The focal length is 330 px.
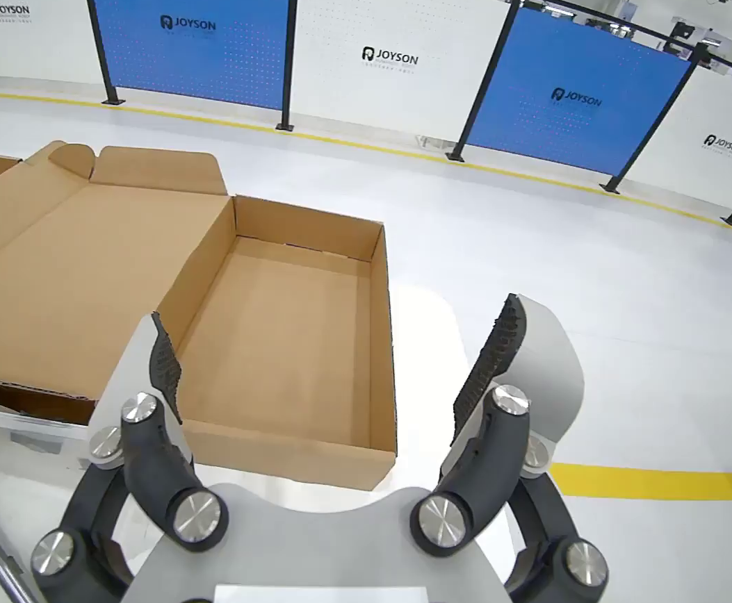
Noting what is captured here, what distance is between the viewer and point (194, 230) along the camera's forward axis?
0.367 meters

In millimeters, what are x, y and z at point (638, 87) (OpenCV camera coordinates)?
(1099, -857, 1356)

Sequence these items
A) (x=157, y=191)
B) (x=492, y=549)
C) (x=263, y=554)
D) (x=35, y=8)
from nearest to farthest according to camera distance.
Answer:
(x=263, y=554)
(x=492, y=549)
(x=157, y=191)
(x=35, y=8)

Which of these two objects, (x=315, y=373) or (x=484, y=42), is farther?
(x=484, y=42)

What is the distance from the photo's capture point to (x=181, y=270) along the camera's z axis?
32.0 centimetres

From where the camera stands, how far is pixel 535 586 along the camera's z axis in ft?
0.223

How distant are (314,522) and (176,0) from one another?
64.88 inches

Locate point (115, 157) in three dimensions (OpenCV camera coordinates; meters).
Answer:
(-0.310, -0.174, 0.384)

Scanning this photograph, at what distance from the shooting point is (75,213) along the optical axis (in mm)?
354

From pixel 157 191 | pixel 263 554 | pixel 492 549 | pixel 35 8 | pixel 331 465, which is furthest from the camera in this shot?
pixel 35 8

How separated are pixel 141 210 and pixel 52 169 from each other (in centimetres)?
13.4

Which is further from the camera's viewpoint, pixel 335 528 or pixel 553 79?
pixel 553 79

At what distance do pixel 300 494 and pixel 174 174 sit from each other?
1.320ft

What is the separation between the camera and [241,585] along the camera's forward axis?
0.051 m

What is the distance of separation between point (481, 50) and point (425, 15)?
254 millimetres

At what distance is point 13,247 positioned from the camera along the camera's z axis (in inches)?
11.97

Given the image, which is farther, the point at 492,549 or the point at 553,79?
the point at 553,79

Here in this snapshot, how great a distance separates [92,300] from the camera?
0.890 ft

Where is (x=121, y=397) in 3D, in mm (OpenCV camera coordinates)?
(-65, 26, 83)

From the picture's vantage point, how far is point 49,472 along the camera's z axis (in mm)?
220

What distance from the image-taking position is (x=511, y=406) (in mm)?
83

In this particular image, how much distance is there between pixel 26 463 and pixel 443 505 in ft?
1.043

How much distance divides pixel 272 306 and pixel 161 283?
0.393ft
